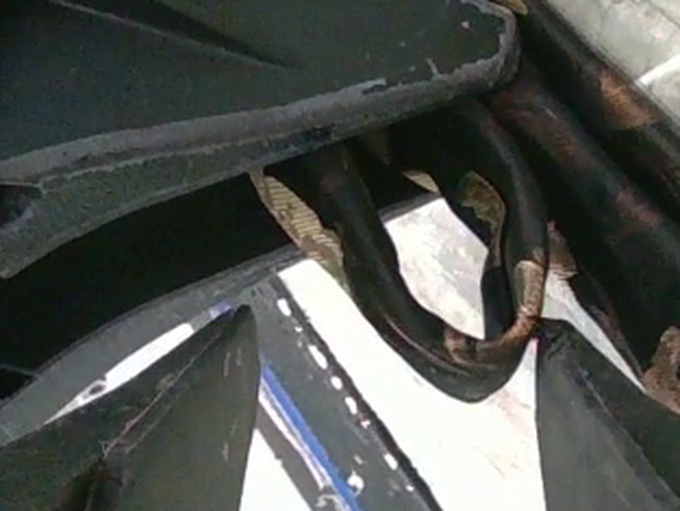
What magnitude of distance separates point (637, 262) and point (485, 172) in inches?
1.07

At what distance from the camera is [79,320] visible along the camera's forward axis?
0.530 feet

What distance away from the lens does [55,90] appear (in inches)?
5.32

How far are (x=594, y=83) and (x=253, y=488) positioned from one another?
0.40 m

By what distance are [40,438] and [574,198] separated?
0.09 metres

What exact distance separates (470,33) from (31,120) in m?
0.06

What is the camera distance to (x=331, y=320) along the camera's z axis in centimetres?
30.0

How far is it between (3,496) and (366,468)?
264 mm

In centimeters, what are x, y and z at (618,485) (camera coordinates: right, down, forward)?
(2.4, 2.0, 8.0)

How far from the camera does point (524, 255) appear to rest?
0.14 m

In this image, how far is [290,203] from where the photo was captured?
15.2 cm

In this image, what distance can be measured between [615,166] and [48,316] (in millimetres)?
95

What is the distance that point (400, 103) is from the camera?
0.445 feet

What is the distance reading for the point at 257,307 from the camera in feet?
1.19

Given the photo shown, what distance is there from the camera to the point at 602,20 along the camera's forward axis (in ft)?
0.46

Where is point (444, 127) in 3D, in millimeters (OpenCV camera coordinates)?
(17, -20, 148)

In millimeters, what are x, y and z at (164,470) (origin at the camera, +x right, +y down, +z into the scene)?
(-17, 22, 98)

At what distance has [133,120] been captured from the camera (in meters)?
0.13
